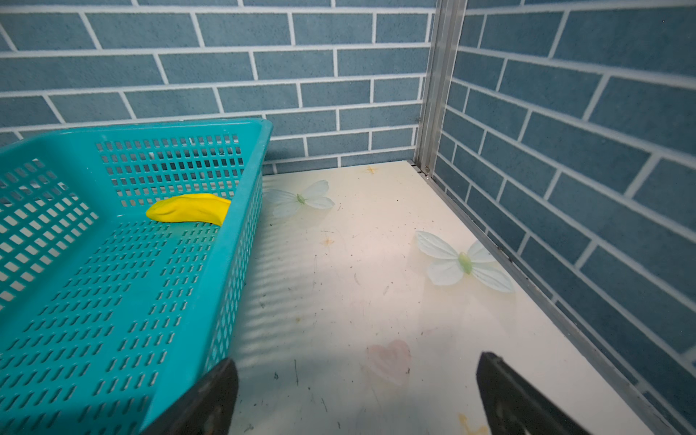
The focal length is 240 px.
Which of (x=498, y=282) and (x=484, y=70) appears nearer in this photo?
(x=498, y=282)

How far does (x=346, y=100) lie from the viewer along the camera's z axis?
0.427 metres

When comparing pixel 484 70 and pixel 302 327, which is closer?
pixel 302 327

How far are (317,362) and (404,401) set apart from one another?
7.0 cm

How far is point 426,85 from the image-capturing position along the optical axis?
43.9 cm

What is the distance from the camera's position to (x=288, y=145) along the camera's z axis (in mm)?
449

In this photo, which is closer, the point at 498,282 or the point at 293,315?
the point at 293,315

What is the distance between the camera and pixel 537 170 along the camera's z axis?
11.25 inches

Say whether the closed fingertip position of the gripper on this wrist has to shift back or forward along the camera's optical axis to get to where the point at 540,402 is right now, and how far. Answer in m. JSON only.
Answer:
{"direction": "back", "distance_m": 0.026}

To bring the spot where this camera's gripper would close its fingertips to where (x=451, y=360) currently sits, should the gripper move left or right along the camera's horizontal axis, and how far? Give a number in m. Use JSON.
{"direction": "right", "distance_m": 0.079}

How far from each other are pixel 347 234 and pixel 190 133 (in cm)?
23.3

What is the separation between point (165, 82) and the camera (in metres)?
0.358

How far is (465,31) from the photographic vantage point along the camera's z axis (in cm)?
36.5

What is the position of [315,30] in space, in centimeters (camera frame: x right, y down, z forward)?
(-5.7, -27.3, 36.2)

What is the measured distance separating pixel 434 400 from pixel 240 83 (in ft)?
1.474

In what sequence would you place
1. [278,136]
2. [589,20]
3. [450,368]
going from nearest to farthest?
[450,368]
[589,20]
[278,136]

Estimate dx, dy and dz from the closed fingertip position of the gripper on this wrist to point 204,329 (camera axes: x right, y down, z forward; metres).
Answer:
(-0.060, -0.011, 0.006)

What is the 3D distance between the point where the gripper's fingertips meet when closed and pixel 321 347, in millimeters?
118

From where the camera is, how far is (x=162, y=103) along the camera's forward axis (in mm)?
372

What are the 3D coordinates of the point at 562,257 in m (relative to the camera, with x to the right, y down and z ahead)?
(0.231, 0.031, 0.272)

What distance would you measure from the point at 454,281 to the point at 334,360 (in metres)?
0.144

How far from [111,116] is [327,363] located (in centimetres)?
46.1

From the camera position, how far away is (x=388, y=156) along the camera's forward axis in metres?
0.508

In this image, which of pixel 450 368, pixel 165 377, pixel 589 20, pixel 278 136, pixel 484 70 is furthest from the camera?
pixel 278 136

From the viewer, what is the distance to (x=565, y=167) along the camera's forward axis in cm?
25.4

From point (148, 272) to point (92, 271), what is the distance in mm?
61

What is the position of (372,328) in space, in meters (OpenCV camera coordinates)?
(0.016, 0.083, 0.216)
